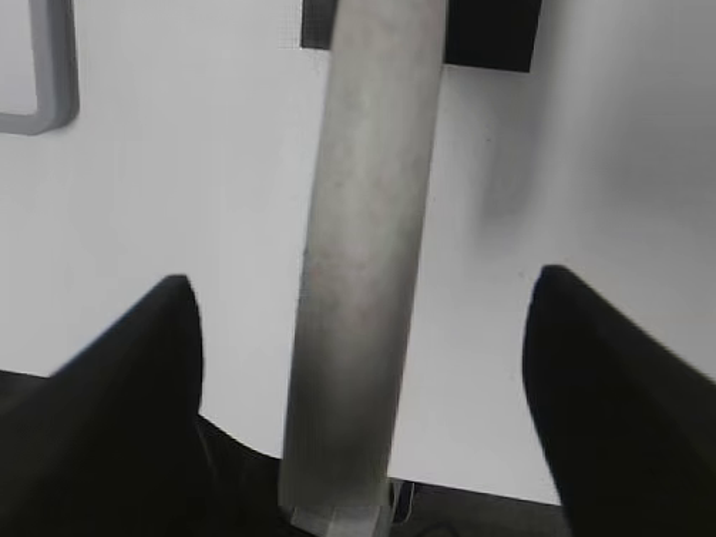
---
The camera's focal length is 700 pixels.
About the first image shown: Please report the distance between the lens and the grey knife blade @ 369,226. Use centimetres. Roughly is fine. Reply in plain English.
Roughly 11 cm.

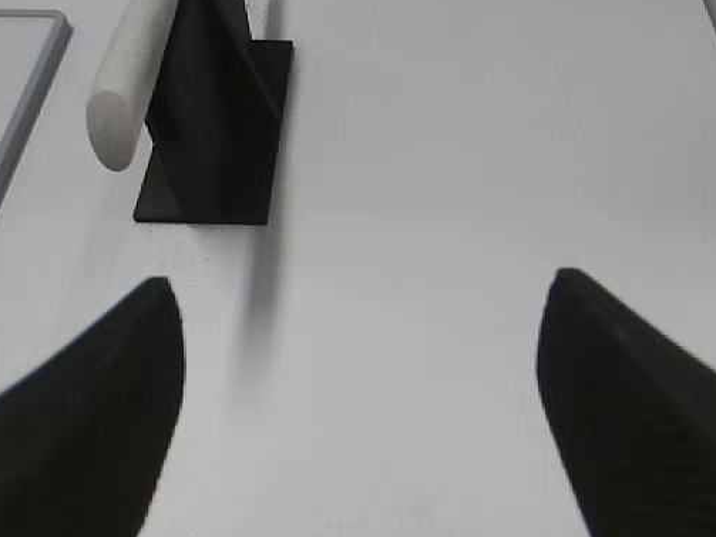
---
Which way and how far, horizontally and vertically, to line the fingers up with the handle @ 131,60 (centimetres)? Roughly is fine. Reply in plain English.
Roughly 9 cm to the left and 0 cm up.

